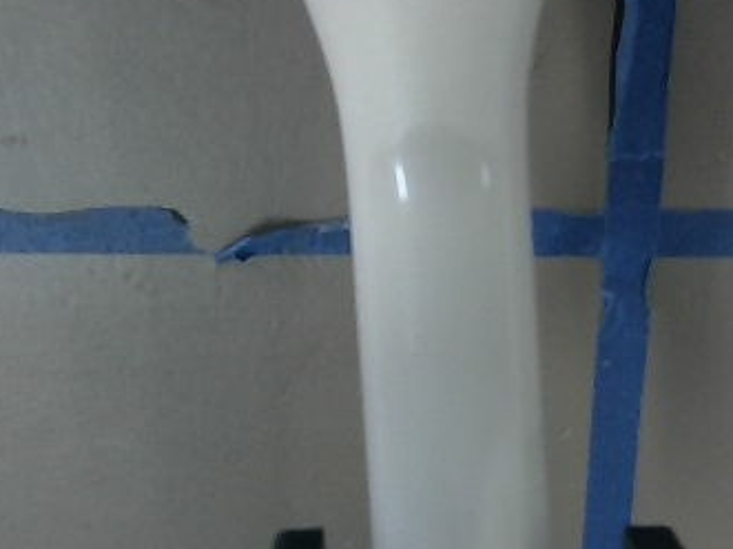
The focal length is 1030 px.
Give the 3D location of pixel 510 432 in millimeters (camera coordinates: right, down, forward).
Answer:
(18, 20, 131)

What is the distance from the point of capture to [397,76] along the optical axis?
125 mm

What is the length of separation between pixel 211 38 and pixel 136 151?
0.027 m

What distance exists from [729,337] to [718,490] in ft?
0.121

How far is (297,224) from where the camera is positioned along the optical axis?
0.195 meters

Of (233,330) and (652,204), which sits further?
(233,330)

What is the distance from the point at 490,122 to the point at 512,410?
0.036m

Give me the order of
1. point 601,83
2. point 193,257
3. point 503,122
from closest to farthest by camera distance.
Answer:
point 503,122 < point 601,83 < point 193,257

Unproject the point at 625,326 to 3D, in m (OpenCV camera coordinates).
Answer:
(0.050, 0.010, 0.198)

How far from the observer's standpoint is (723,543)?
0.726ft

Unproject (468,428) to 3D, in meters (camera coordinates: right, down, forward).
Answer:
(0.013, 0.019, 0.130)

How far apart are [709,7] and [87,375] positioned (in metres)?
0.140

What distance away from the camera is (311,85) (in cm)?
18.2

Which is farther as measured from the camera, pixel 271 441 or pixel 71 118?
pixel 271 441

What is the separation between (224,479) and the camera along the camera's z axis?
22.5 cm

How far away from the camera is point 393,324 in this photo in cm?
13.2

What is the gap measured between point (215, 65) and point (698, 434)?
0.120 m

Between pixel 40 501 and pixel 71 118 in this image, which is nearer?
pixel 71 118

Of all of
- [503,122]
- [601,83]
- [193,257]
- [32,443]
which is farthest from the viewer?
[32,443]

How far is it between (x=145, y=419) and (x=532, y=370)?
0.112 metres

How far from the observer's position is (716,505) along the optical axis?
217 mm

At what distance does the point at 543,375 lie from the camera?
0.205 m

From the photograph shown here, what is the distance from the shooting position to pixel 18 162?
194mm
